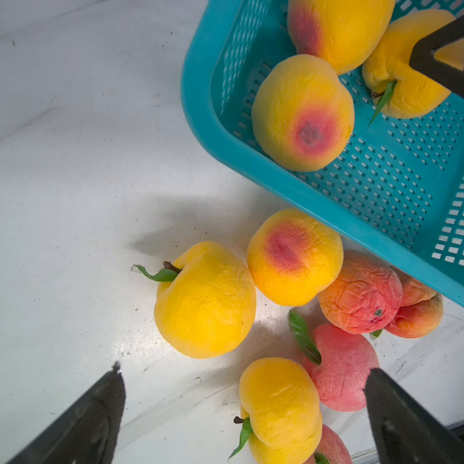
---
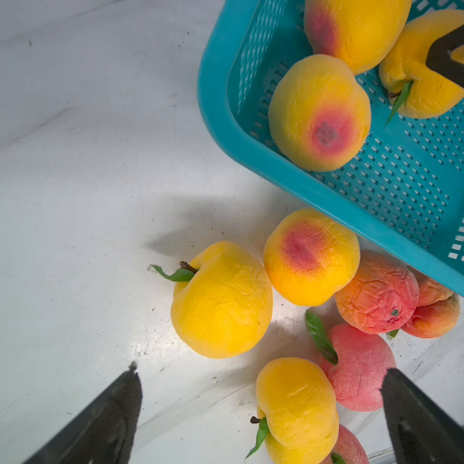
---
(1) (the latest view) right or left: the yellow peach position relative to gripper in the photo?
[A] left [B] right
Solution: B
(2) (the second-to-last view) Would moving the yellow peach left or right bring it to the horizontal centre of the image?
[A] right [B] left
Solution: B
